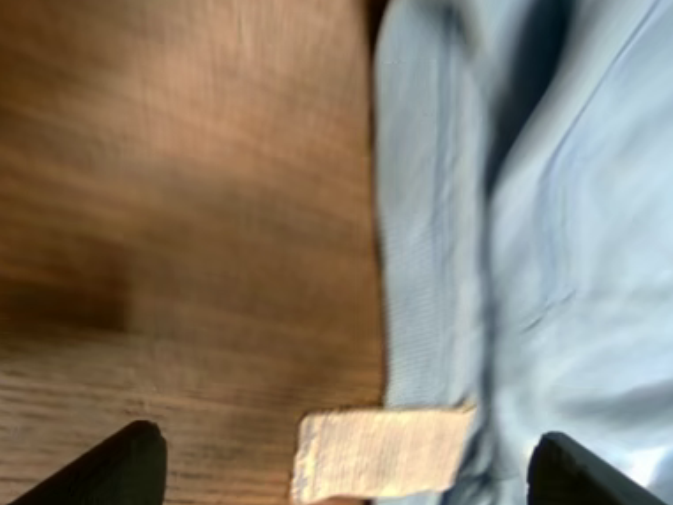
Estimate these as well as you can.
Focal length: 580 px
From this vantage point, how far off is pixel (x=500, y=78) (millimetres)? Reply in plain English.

The camera depth at pixel (x=500, y=78) is 123 millimetres.

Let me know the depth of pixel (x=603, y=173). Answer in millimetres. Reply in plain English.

Measured from the camera, pixel (x=603, y=173) is 141 millimetres away.

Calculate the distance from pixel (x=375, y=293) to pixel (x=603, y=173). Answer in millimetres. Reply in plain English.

The distance of pixel (x=375, y=293) from pixel (x=603, y=173) is about 66 millimetres.

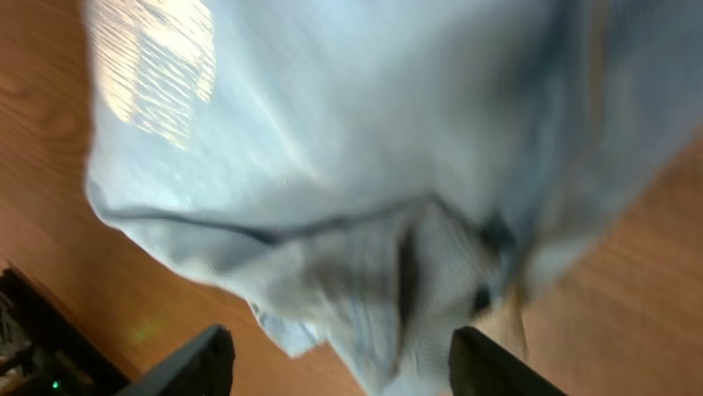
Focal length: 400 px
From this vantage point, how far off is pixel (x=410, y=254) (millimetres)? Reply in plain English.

The camera depth at pixel (x=410, y=254) is 146 millimetres.

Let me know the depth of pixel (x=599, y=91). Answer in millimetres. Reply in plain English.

Measured from the camera, pixel (x=599, y=91) is 113 millimetres away.

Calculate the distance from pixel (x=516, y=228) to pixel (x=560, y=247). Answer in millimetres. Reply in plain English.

The distance of pixel (x=516, y=228) from pixel (x=560, y=247) is about 16 millimetres.

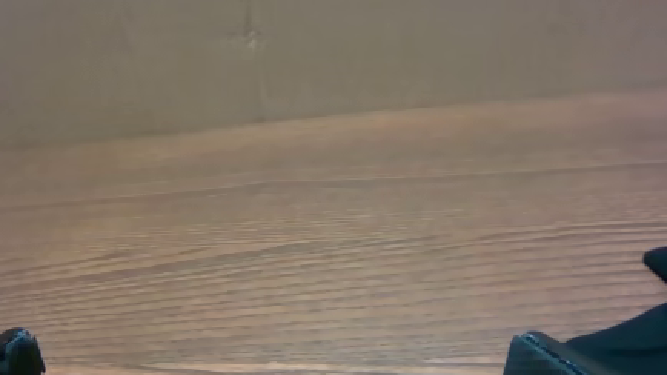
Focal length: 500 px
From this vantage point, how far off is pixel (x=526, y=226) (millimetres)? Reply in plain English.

The camera depth at pixel (x=526, y=226) is 408 millimetres.

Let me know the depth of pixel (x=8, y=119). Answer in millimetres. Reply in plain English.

Measured from the camera, pixel (x=8, y=119) is 623 millimetres away.

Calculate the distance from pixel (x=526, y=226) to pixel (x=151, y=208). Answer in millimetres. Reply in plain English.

The distance of pixel (x=526, y=226) from pixel (x=151, y=208) is about 338 millimetres.

